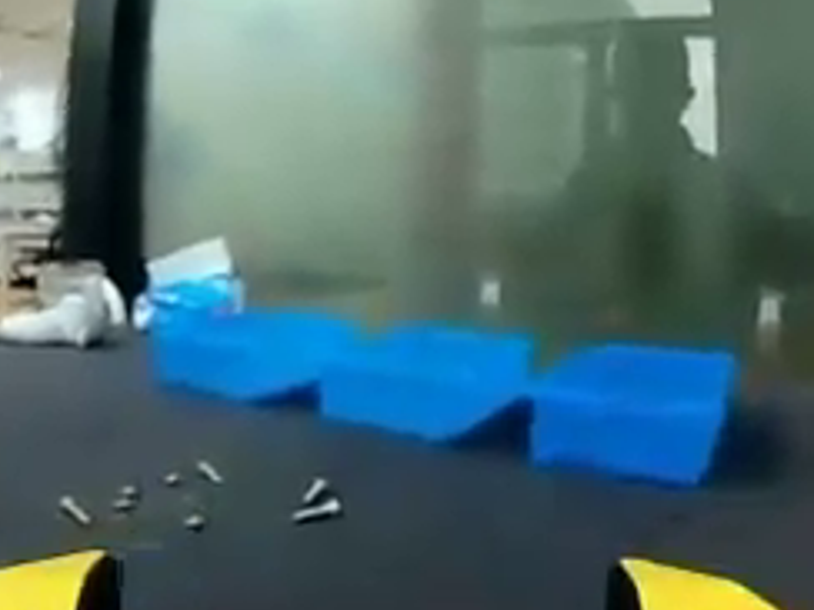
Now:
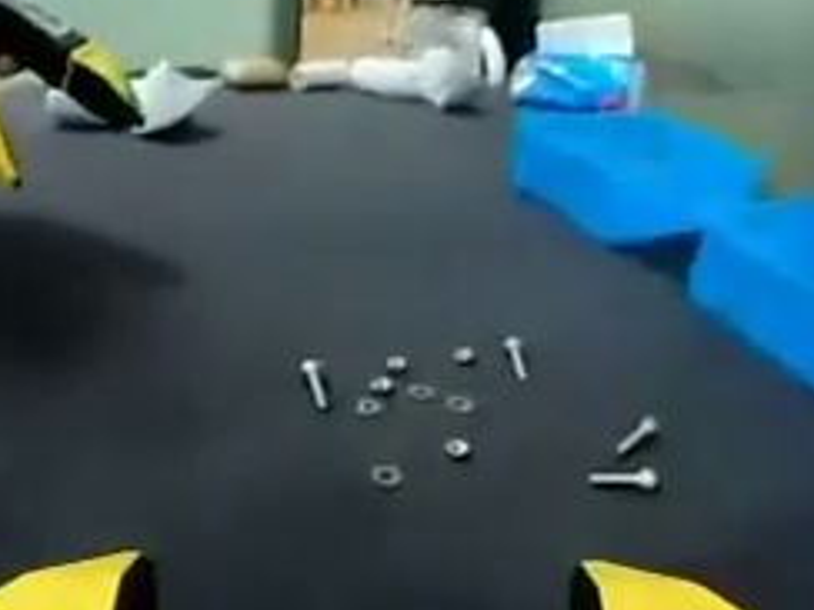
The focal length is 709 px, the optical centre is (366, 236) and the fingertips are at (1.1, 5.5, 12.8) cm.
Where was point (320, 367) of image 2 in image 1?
[74, 501]
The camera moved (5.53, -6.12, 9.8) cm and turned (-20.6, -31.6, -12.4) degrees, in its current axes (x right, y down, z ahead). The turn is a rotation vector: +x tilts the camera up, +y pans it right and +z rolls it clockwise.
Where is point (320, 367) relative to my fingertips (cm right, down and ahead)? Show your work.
Same point in image 1: (74, 501)
Lens distortion: too large to triangulate
Depth by eye ≈ 28.9 cm
Right of the camera = (x - centre x) × depth / focal length = (320 - 366) × 28.9 / 709 = -1.9 cm
Down from the camera = (y - centre y) × depth / focal length = (367 - 236) × 28.9 / 709 = 5.3 cm
From the fingertips = (right, down, depth) - fingertips = (-1.9, 5.3, 28.9) - (1.1, 5.5, 12.8) = (-3.0, -0.2, 16.1) cm
Between the fingers? no
